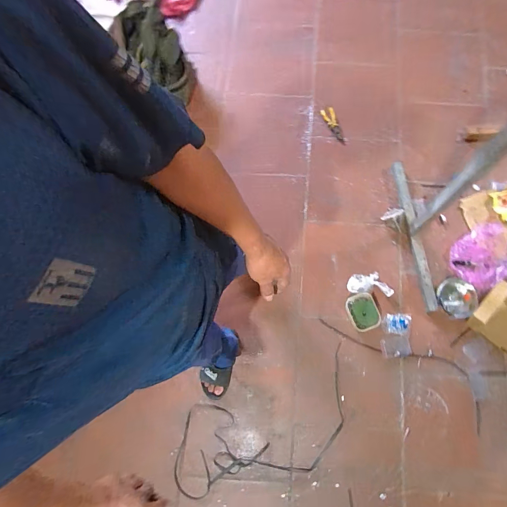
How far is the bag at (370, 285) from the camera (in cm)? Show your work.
Edges: (346, 284), (393, 289)
Physical size ≈ 19.1 cm
Apparent size = √((393 − 346)² + (289 − 284)²) = 47 px
Focal length ≈ 340 px
Distance from the camera = focal length × physical size / apparent size = 340 × 19.1 / 47 = 138.2 cm
